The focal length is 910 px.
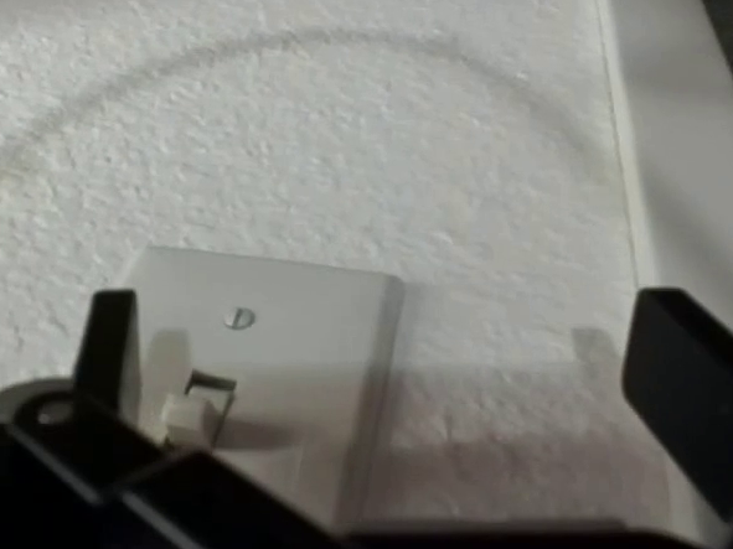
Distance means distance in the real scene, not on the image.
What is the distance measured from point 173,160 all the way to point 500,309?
11.5 cm

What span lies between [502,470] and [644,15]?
23.6 centimetres

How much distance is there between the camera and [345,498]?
0.566ft

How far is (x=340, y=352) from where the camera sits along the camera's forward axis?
20.3 centimetres

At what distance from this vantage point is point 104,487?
0.308 ft

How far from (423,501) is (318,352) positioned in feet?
0.14

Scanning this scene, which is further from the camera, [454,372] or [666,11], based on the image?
[666,11]

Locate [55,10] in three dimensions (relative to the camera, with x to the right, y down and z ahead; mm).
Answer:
(-137, -117, 383)

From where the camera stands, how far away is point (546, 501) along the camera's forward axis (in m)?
0.18

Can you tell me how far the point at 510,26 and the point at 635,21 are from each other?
0.05 meters

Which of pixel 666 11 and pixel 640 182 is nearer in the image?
pixel 640 182

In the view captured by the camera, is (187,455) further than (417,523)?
No

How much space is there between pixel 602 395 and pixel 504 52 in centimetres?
18.6

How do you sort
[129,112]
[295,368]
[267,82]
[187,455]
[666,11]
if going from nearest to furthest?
[187,455] → [295,368] → [129,112] → [267,82] → [666,11]

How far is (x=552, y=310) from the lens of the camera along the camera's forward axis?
22.6 cm

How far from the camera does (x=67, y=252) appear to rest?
9.29 inches

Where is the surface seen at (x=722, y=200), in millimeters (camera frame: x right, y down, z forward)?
(91, -20, 256)

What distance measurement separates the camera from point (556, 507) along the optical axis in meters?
0.18

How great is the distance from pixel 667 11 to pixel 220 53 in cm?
17.0

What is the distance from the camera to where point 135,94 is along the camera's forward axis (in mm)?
317

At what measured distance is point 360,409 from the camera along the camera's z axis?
19.1 centimetres

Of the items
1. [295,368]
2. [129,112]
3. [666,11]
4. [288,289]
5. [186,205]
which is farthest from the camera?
[666,11]

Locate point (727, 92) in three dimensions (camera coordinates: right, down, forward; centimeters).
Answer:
(11.2, -5.8, 30.8)
